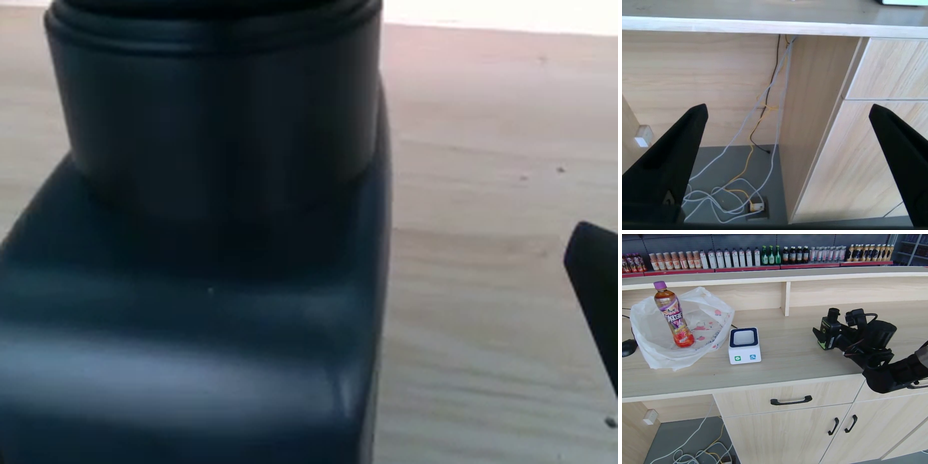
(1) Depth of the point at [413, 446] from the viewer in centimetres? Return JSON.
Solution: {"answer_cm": 16.5}
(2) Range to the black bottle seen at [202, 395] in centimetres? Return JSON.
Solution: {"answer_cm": 5.1}
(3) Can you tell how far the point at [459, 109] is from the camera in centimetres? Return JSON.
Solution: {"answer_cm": 31.2}
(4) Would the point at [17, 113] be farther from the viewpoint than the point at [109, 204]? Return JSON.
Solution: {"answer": true}
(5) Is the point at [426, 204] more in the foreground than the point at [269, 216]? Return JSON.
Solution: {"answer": false}
